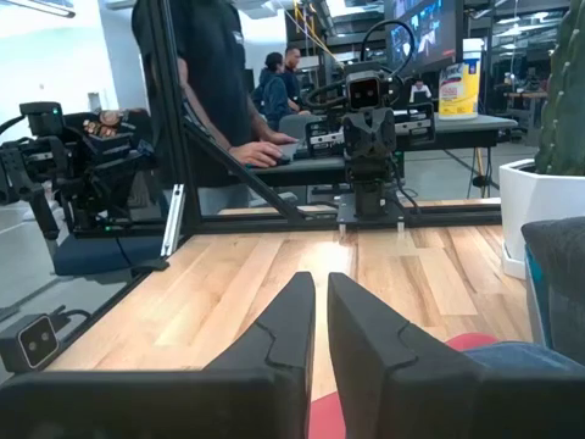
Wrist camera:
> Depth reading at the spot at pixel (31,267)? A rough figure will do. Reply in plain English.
It's about 314 centimeters away.
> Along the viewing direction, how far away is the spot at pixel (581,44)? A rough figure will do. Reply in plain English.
About 42 centimeters from the camera.
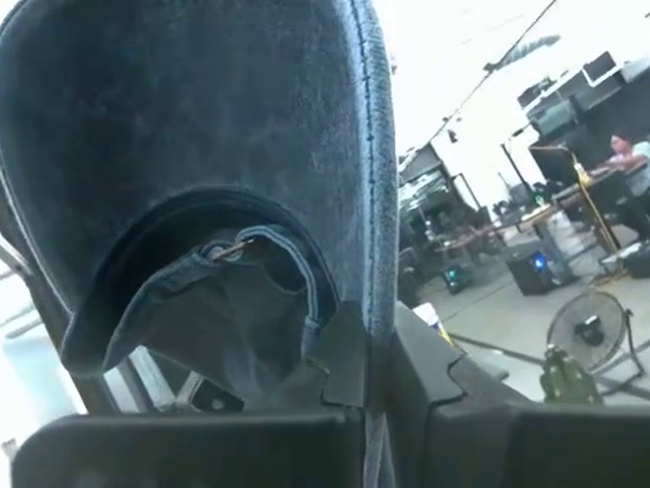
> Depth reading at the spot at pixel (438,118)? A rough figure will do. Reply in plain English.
It's about 538 centimeters away.
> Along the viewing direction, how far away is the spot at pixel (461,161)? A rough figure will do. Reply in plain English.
About 548 centimeters from the camera.
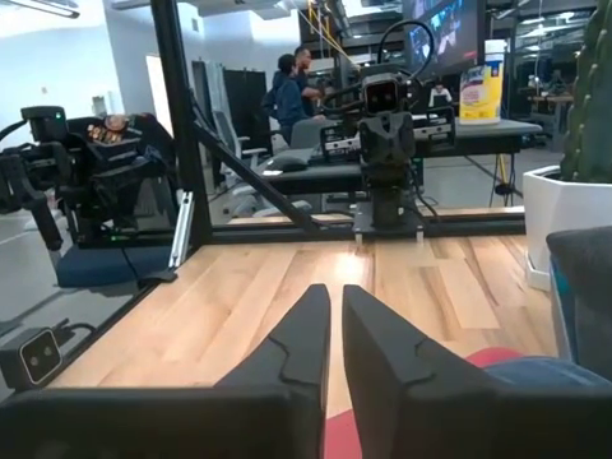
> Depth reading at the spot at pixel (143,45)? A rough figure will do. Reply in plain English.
It's about 502 centimeters away.
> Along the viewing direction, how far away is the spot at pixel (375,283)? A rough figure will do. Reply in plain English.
About 58 centimeters from the camera.
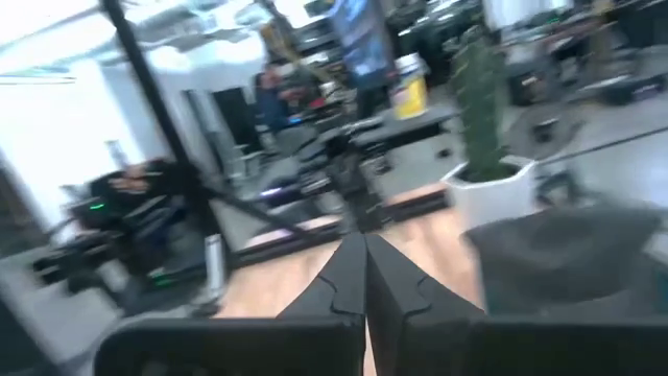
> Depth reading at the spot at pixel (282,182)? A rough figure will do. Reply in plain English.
It's about 124 centimeters away.
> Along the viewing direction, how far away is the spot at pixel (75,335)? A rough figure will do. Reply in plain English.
About 271 centimeters from the camera.
